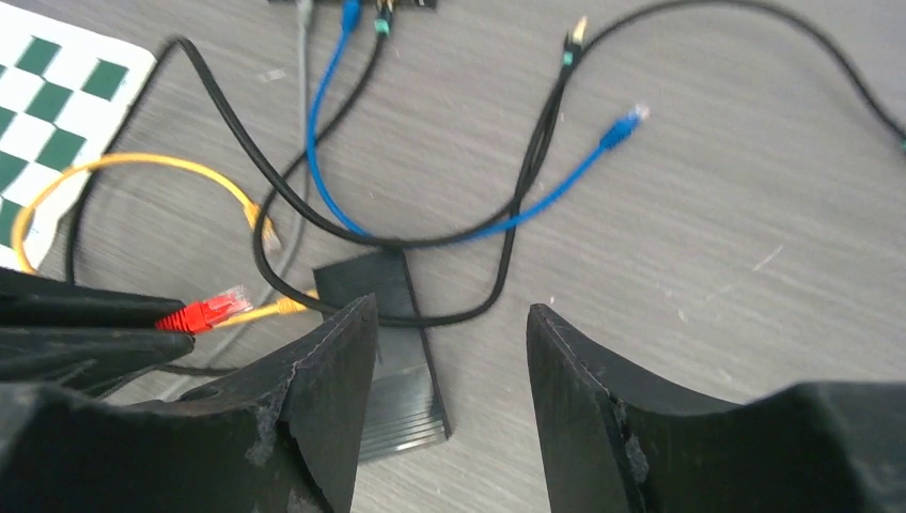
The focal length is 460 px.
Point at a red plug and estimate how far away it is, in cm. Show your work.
Position in the image: (212, 310)
Endpoints: (172, 331), (244, 295)
Size in the image = sqrt((244 - 172)^2 + (331 - 295)^2) = 80 px
Actual size ≈ 3.6 cm
Distance from the camera = focal length * actual size / size in the image = 460 * 3.6 / 80 = 20.7 cm
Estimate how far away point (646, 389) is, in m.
0.08
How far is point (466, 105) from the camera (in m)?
0.39
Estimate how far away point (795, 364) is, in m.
0.33
